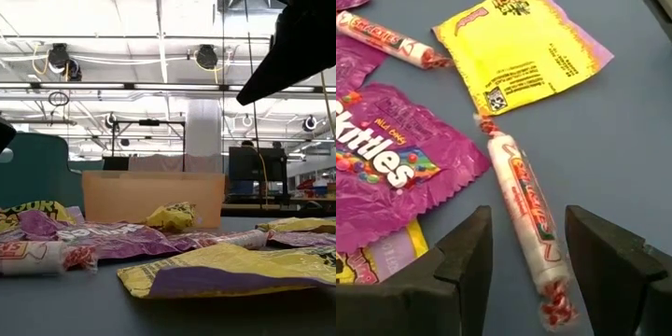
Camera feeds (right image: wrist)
**Question:** What distance separates the candy stick @ column 526, row 205 from the camera?
**Answer:** approx. 11.5 cm

**Question:** Compute the x-y correction (tool frame, no approach) needed to point the gripper at the candy stick @ column 526, row 205.
**Answer:** right 0.1 cm and up 0.4 cm

